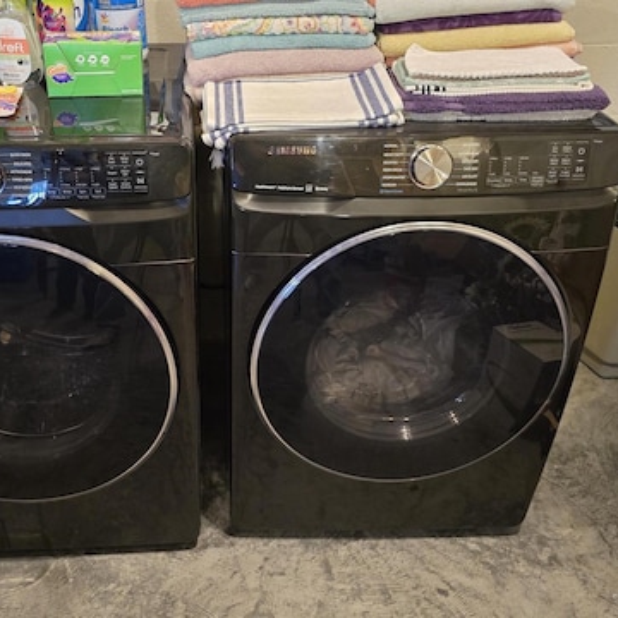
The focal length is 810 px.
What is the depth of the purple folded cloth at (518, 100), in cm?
126.7
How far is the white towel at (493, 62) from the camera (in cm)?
134.2
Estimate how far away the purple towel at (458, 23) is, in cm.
144.3
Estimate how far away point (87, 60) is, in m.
1.353
